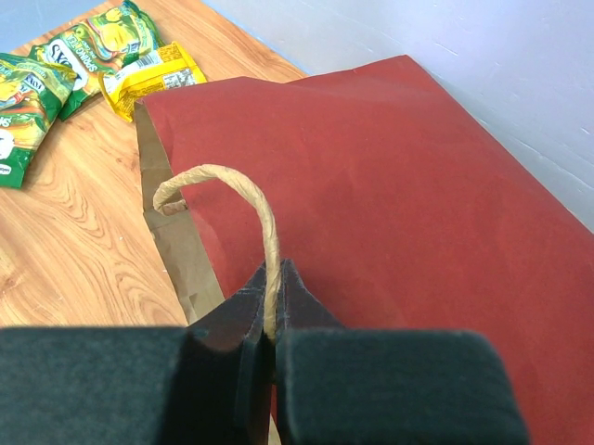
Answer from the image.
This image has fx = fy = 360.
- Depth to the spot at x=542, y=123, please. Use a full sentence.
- In this image, the depth of the spot at x=542, y=123 is roughly 292 mm.
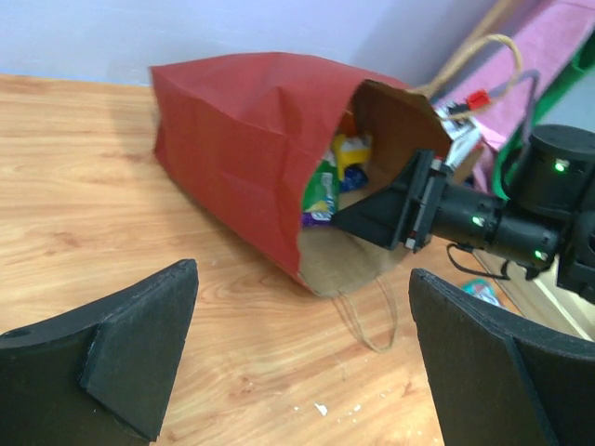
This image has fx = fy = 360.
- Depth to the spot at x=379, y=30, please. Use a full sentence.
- In this image, the depth of the spot at x=379, y=30 is roughly 604 mm.
